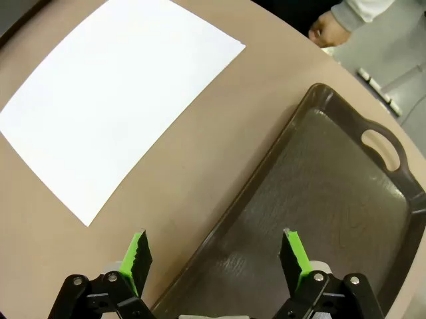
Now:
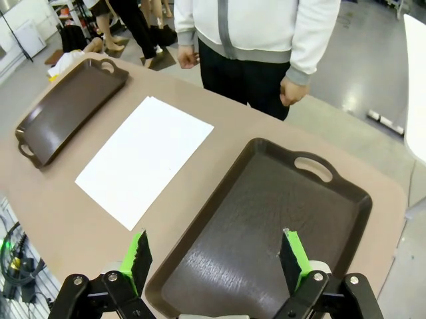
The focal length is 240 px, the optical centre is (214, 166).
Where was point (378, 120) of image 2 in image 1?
[367, 81]
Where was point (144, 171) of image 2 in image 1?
[112, 110]
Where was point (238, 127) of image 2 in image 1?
[283, 56]
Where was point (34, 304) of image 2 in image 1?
out of view
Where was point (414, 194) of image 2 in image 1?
hidden
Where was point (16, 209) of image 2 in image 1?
out of view
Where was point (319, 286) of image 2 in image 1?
on the gripper
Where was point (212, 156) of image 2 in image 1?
[242, 97]
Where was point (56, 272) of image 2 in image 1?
out of view
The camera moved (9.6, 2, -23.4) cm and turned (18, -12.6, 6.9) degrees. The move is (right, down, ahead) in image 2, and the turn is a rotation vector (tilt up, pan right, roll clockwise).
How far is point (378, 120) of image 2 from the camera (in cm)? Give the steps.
Same point in image 1: (367, 81)
Lens distortion: too large to triangulate
Depth: about 157.0 cm
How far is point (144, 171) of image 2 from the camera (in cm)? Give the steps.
Same point in image 1: (112, 110)
Lens distortion: too large to triangulate
Depth: about 51.2 cm
